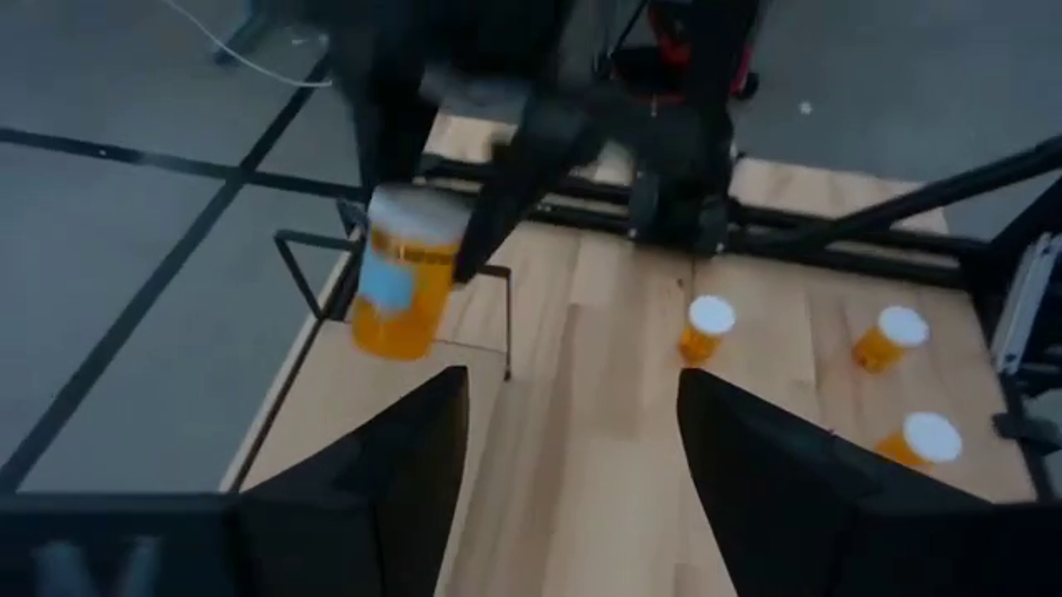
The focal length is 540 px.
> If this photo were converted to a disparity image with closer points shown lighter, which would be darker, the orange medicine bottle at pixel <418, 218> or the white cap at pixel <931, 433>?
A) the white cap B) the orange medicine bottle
A) the white cap
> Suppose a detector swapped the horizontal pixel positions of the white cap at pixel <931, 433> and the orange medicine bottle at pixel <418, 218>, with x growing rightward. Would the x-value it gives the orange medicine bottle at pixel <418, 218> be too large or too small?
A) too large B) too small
A) too large
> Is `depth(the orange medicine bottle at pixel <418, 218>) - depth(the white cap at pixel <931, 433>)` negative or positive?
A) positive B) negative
B) negative
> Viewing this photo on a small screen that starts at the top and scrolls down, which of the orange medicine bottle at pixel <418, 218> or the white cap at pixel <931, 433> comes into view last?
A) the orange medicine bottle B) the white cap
B) the white cap
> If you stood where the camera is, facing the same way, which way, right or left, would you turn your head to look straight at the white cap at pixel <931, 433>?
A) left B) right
B) right
